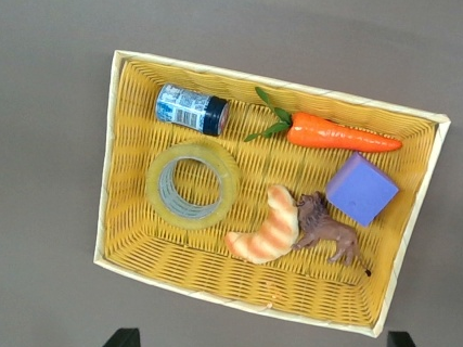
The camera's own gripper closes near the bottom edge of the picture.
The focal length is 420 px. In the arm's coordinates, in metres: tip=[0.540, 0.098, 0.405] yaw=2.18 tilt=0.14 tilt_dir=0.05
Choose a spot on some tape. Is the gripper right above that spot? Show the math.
Tape: pixel (190, 216)
Spot straight below the gripper: (306, 162)
Error right in the image ≈ -0.148 m
Error up in the image ≈ -0.062 m
Image right, in the arm's axes = (cos(yaw), sin(yaw)) = (cos(2.18), sin(2.18)) = (-0.572, 0.820)
Image up, in the arm's axes = (-sin(yaw), cos(yaw)) = (-0.820, -0.572)
Move = error right × image right + error up × image up = -0.148 × (-0.572, 0.820) + (-0.062) × (-0.820, -0.572) = (0.135, -0.086) m
Goal = tip + move = (0.540, 0.098) + (0.135, -0.086) = (0.675, 0.012) m
Distance to move = √(0.135² + (-0.086)²) = 0.160 m
Lined up (within 0.02 m)? 0.160 ≥ 0.02, so no
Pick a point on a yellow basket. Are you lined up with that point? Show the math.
Yellow basket: pixel (300, 288)
Spot straight below the gripper: (306, 162)
Error right in the image ≈ -0.008 m
Error up in the image ≈ -0.171 m
Image right, in the arm's axes = (cos(yaw), sin(yaw)) = (cos(2.18), sin(2.18)) = (-0.572, 0.820)
Image up, in the arm's axes = (-sin(yaw), cos(yaw)) = (-0.820, -0.572)
Move = error right × image right + error up × image up = -0.008 × (-0.572, 0.820) + (-0.171) × (-0.820, -0.572) = (0.145, 0.091) m
Goal = tip + move = (0.540, 0.098) + (0.145, 0.091) = (0.685, 0.189) m
Distance to move = √(0.145² + 0.091²) = 0.171 m
Lined up (within 0.02 m)? 0.171 ≥ 0.02, so no
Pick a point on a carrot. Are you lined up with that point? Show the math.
Carrot: pixel (312, 131)
Spot straight below the gripper: (306, 162)
Error right in the image ≈ 0.010 m
Error up in the image ≈ 0.043 m
Image right, in the arm's axes = (cos(yaw), sin(yaw)) = (cos(2.18), sin(2.18)) = (-0.572, 0.820)
Image up, in the arm's axes = (-sin(yaw), cos(yaw)) = (-0.820, -0.572)
Move = error right × image right + error up × image up = 0.010 × (-0.572, 0.820) + 0.043 × (-0.820, -0.572) = (-0.041, -0.016) m
Goal = tip + move = (0.540, 0.098) + (-0.041, -0.016) = (0.499, 0.082) m
Distance to move = √((-0.041)² + (-0.016)²) = 0.044 m
Lined up (within 0.02 m)? 0.044 ≥ 0.02, so no
